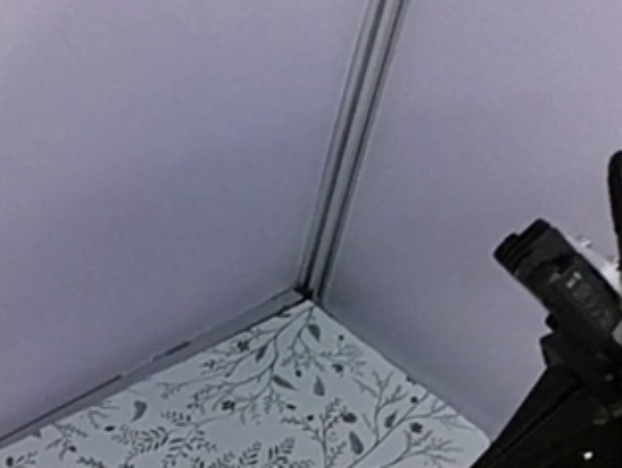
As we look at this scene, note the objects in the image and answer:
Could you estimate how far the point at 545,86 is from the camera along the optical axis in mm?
619

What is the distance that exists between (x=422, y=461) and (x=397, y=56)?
1.415ft

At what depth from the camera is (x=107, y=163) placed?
542 millimetres

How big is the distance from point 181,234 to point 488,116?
13.05 inches

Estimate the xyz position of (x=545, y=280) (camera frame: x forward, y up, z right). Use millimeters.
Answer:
(230, -16, 83)

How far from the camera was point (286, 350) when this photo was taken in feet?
2.474

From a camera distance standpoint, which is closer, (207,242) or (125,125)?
(125,125)

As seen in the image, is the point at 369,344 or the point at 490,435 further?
the point at 369,344

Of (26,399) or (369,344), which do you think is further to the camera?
(369,344)

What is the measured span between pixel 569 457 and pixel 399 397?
462 mm

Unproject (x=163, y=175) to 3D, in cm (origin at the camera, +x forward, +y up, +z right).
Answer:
(60.1, 5.4, -13.3)

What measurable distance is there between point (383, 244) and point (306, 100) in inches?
8.09

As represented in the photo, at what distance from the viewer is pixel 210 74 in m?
0.583

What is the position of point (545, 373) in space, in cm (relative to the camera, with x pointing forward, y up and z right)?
(29.0, -6.3, 10.7)

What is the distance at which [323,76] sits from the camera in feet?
2.314

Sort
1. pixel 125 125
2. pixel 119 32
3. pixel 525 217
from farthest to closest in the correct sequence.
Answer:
pixel 525 217 → pixel 125 125 → pixel 119 32

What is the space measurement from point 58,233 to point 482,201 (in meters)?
0.425

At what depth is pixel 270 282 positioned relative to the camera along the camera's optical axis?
0.834 meters

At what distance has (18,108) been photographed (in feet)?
1.477

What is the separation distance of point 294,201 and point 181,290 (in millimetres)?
172

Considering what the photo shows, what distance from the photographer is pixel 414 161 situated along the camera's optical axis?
74.3 centimetres

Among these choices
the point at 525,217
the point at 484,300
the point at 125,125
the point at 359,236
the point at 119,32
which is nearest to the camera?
the point at 119,32

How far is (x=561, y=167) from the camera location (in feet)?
2.071
